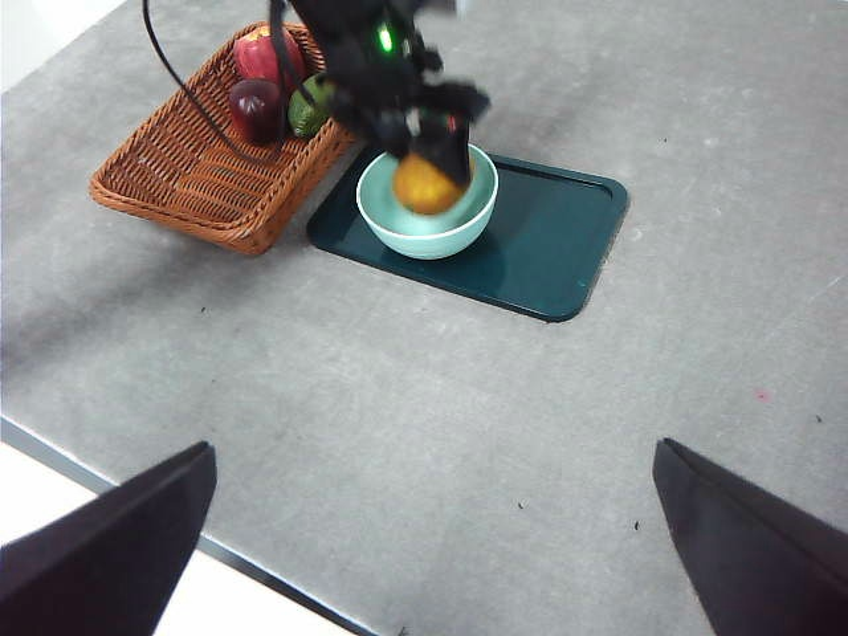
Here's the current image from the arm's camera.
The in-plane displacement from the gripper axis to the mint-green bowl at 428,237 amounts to 0.005 metres left and 0.041 metres down.
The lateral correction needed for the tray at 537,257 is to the right.
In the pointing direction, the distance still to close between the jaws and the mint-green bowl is 0.360 metres.
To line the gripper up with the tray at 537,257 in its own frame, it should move 0.088 metres right and 0.066 metres down.
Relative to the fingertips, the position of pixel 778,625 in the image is lower.
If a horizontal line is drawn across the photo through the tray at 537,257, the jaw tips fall below it.
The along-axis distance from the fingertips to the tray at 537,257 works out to 0.392 metres.
